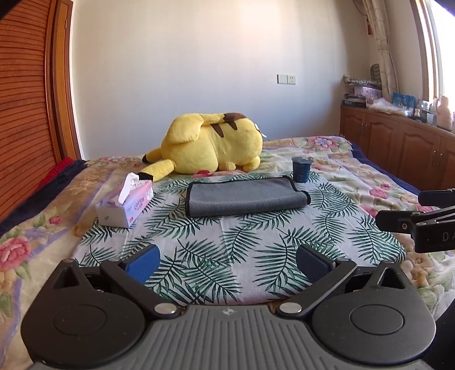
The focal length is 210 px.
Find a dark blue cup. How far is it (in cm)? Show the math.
Position in the image: (301, 169)
Endpoints: (292, 169), (310, 170)
Apparent size = sqrt((310 - 292)**2 + (170 - 169)**2) = 18 px
Real size ~ 5.4 cm
Depth = focal length * real size / apparent size = 210 * 5.4 / 18 = 63.0 cm
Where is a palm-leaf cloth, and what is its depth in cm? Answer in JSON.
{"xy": [222, 236], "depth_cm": 40.2}
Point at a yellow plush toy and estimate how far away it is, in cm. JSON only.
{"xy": [210, 145], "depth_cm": 75.0}
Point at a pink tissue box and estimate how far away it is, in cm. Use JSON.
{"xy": [125, 203], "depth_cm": 42.1}
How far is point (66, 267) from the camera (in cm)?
7.2
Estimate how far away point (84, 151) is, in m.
1.640
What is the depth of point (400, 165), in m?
1.109
